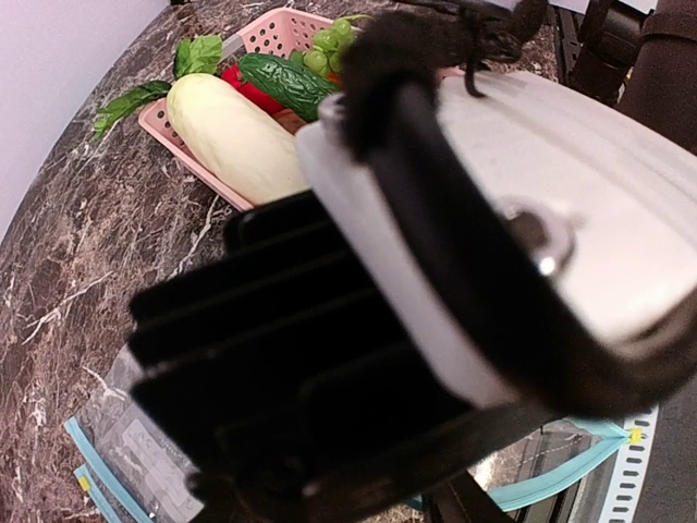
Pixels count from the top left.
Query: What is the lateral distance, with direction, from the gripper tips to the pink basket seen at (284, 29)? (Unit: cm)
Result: Left: 6.8 centimeters
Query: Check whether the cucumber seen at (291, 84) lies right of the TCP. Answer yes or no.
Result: No
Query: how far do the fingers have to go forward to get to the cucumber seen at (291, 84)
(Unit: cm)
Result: 23.3 centimeters
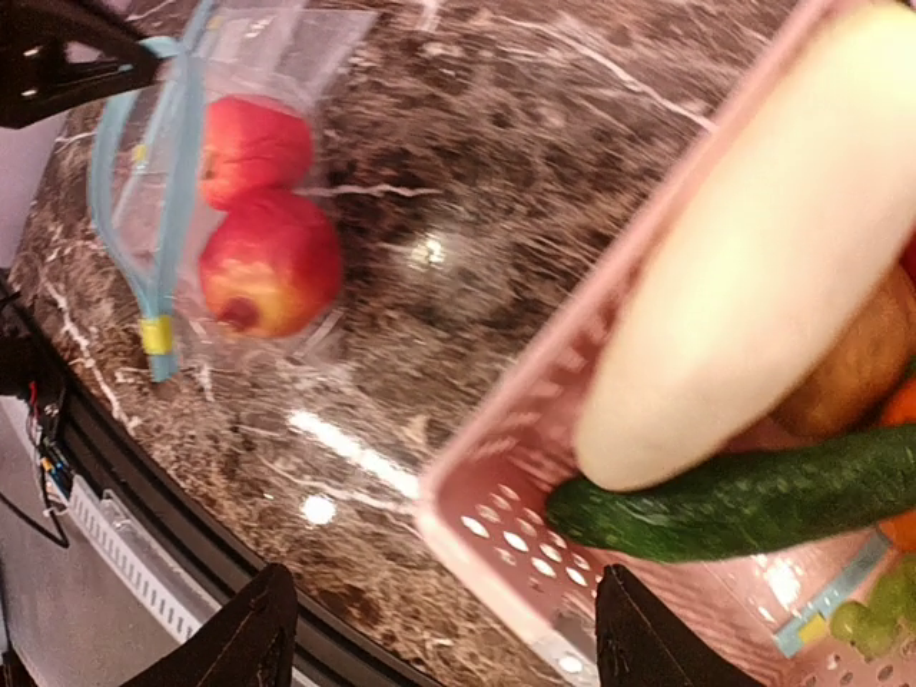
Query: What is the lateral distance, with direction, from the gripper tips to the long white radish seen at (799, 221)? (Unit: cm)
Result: Right: 9.2 centimeters
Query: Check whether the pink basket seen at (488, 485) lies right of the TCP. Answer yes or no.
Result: Yes
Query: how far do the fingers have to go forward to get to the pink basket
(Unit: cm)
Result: 8.1 centimeters
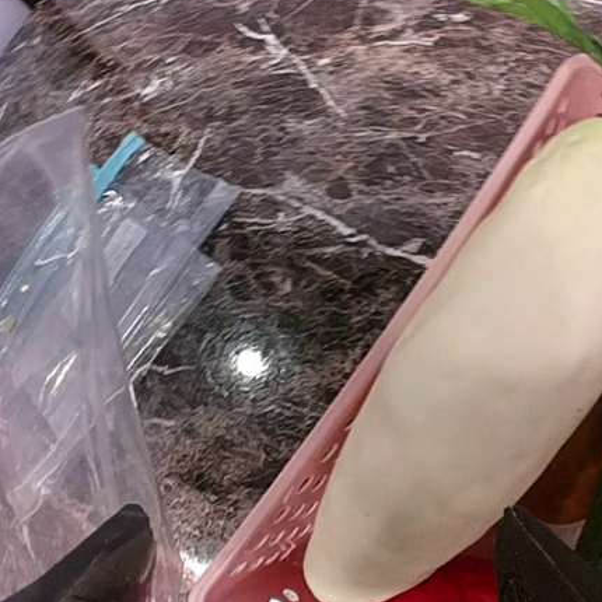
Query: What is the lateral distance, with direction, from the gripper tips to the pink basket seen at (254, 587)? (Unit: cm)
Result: Left: 3.0 centimeters
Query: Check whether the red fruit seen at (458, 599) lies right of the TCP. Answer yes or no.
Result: Yes
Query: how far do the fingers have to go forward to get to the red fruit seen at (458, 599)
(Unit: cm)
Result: 1.7 centimeters
